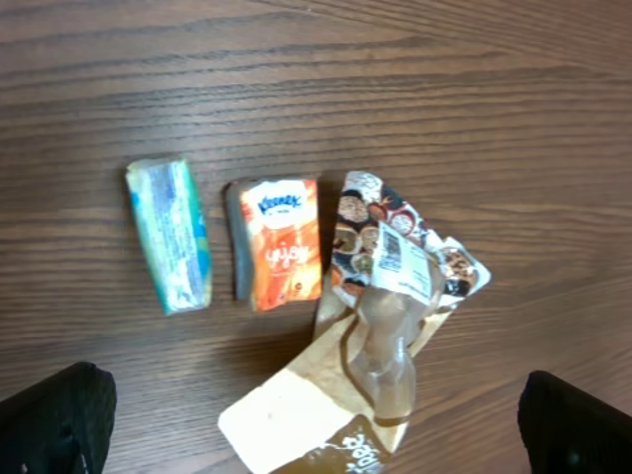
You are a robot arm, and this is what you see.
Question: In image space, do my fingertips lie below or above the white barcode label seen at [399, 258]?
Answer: below

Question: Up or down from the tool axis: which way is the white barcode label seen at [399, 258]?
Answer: down

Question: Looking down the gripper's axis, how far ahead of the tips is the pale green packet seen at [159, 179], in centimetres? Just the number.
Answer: 11.6

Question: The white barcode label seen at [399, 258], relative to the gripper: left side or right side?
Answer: right

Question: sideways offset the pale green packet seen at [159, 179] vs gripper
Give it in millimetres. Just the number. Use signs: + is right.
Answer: -70

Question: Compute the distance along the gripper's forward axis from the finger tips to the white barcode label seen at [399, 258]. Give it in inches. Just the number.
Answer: 5.9

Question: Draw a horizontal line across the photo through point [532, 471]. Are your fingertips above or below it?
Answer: above

